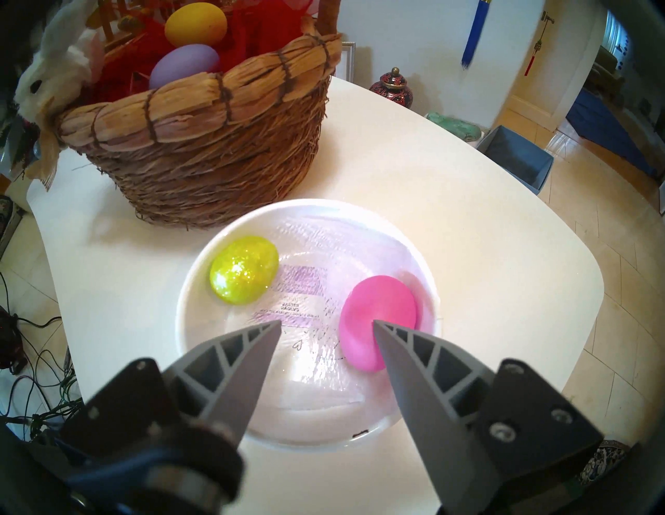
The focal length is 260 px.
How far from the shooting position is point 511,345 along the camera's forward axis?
16.9cm

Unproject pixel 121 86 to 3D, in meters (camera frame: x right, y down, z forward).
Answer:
(-0.170, -0.139, 0.167)

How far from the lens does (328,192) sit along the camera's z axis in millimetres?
244

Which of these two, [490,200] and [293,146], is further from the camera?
[490,200]

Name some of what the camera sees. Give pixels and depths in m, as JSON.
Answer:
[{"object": "purple egg", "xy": [184, 64], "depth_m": 0.139}, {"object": "glittery green egg", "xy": [244, 275], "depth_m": 0.137}, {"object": "pink egg", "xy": [381, 305], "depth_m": 0.130}]

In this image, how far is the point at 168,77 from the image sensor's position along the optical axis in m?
0.14

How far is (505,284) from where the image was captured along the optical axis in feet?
0.64

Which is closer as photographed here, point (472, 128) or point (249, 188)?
point (249, 188)

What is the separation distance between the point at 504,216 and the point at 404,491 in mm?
245

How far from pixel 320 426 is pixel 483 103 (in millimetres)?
1479

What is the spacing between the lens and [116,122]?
108mm

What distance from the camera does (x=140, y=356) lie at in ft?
0.52

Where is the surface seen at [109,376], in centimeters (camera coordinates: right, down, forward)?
(-15.5, 8.6, 15.0)

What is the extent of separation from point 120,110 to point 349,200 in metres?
0.18

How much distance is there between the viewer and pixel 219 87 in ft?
0.39

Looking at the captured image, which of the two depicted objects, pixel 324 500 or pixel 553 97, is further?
pixel 553 97

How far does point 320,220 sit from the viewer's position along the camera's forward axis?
168 mm

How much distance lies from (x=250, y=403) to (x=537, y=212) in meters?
0.31
